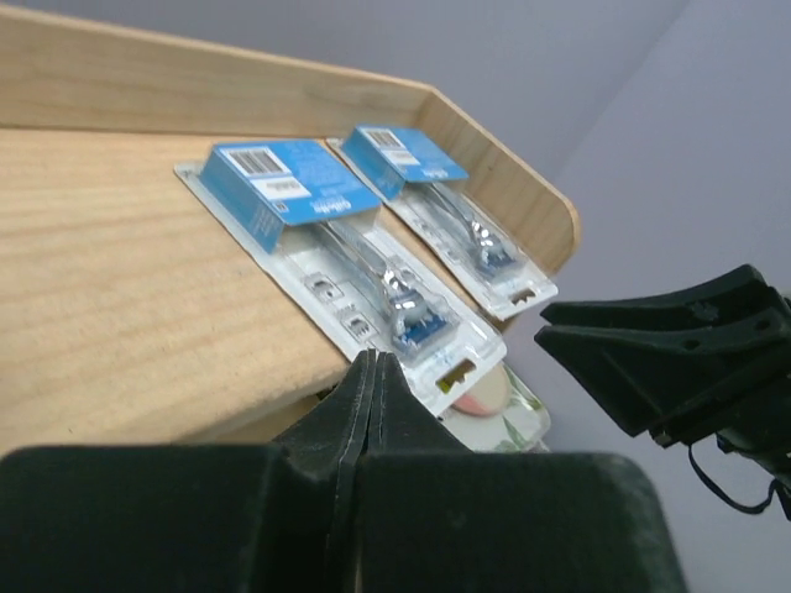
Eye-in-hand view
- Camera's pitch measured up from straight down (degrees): 52 degrees
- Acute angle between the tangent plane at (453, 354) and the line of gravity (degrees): 87 degrees
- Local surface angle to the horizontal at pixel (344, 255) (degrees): 67 degrees
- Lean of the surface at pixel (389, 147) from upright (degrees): 89 degrees
